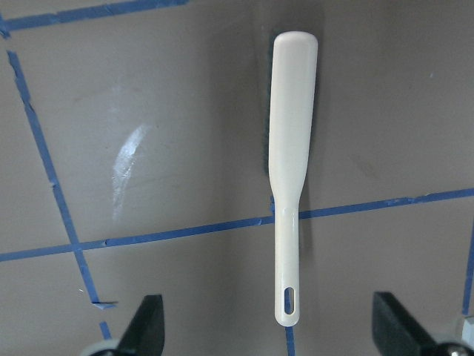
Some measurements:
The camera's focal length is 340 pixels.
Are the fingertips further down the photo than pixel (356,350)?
No.
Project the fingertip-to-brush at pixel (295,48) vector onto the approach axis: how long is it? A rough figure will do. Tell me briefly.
Roughly 6 inches ahead of the tips.
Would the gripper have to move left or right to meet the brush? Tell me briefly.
From what I can see, right.
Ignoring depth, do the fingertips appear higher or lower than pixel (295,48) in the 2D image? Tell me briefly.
In the 2D image, the fingertips appear lower than pixel (295,48).
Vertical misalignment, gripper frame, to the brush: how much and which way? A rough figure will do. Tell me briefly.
Around 6 inches up, I think.
